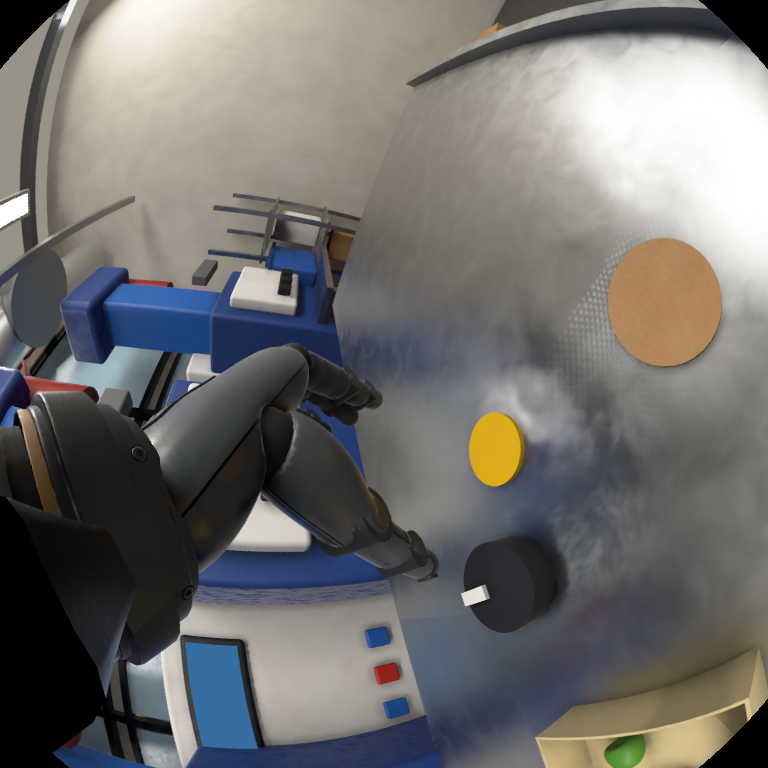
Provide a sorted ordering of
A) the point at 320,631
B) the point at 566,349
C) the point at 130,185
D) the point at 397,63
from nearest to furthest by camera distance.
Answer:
the point at 566,349 → the point at 320,631 → the point at 397,63 → the point at 130,185

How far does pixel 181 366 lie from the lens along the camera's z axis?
7.555 ft

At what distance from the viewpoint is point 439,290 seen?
17.53 inches

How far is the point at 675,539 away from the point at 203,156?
3.342 m

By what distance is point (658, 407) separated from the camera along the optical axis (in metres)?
0.149

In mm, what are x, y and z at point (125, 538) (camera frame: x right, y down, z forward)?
(-41, 24, 30)

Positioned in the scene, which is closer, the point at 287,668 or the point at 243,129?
the point at 287,668

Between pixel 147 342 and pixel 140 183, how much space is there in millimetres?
1841

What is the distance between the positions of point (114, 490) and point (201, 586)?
2.688ft

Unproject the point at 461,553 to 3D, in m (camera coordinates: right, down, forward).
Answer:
(0.097, 0.212, 0.325)

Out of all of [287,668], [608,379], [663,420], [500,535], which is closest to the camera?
[663,420]

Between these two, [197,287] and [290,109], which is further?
[197,287]

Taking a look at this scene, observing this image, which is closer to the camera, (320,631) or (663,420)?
(663,420)

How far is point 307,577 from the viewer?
2.108 feet

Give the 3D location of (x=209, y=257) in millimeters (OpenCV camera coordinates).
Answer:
(-1809, -1312, 2547)

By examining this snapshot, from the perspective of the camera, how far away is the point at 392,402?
1.843 ft

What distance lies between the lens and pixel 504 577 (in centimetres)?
22.2

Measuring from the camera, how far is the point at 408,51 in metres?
1.487

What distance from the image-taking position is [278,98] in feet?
5.400

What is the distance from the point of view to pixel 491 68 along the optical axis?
301 millimetres

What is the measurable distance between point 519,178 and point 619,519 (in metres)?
0.378

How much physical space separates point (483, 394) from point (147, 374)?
281.6 cm
